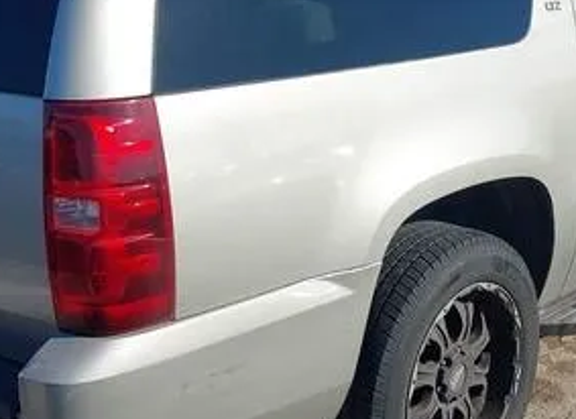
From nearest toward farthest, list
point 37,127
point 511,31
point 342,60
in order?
point 37,127 < point 342,60 < point 511,31

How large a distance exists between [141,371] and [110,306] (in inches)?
6.1

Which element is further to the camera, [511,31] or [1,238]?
[511,31]

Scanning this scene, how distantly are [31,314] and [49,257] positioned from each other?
0.55 feet

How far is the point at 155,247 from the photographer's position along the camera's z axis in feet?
7.53

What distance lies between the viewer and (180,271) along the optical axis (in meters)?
2.33

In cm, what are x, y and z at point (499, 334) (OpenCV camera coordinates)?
(65, 38, 331)

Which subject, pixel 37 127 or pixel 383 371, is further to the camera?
pixel 383 371

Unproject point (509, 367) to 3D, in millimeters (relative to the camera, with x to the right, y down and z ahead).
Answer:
(681, 482, 3319)

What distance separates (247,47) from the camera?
2466 mm

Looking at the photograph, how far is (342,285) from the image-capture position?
2.64 m

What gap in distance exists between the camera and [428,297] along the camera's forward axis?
2.86 m

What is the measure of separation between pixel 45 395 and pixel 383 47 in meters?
1.20

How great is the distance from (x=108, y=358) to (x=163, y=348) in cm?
13

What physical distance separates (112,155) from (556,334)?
1.89m

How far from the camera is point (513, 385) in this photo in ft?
10.8

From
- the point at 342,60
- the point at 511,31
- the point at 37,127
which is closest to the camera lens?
the point at 37,127

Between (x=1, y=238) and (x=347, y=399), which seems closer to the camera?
(x=1, y=238)

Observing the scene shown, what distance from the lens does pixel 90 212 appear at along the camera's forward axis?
224cm

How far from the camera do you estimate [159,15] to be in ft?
7.56

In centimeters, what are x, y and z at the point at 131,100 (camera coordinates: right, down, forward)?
(-32, -23, 223)

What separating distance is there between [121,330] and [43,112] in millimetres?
485

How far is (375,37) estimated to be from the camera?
2.76 metres
